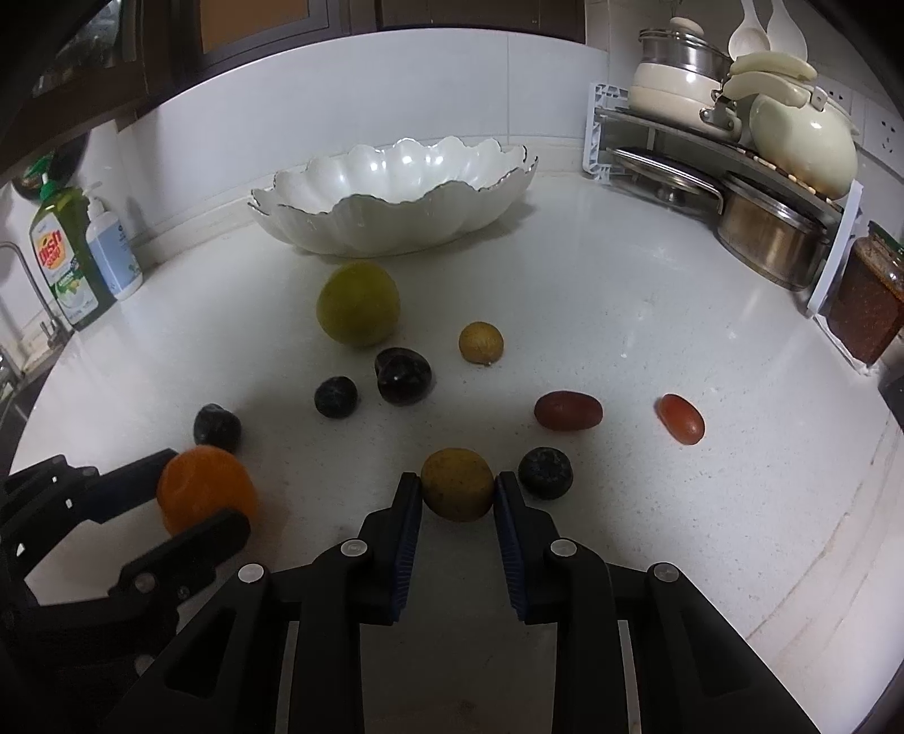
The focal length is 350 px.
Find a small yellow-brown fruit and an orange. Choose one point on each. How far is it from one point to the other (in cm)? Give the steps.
Small yellow-brown fruit: pixel (456, 477), depth ≈ 10.4 cm
Orange: pixel (205, 480), depth ≈ 9.5 cm
Gap in the image plane ≈ 8.8 cm
Depth gap = 10.4 - 9.5 = 0.9 cm
Distance = √(gap in the image plane² + depth gap²) = √(8.8² + 0.9²) = 8.8 cm
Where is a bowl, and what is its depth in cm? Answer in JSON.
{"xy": [356, 202], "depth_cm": 19.2}
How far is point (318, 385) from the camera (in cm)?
17.8
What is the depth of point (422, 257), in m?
0.266
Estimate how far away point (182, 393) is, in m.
0.178
